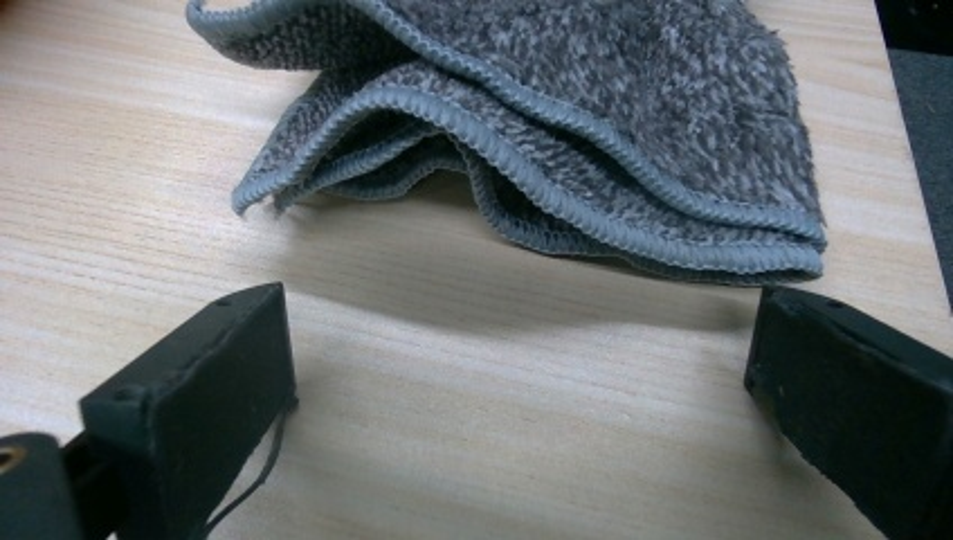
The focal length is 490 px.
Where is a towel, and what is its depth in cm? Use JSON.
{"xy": [540, 124], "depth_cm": 8.9}
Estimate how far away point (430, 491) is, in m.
0.090
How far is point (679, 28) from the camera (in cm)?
11.6
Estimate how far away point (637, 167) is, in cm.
9.1
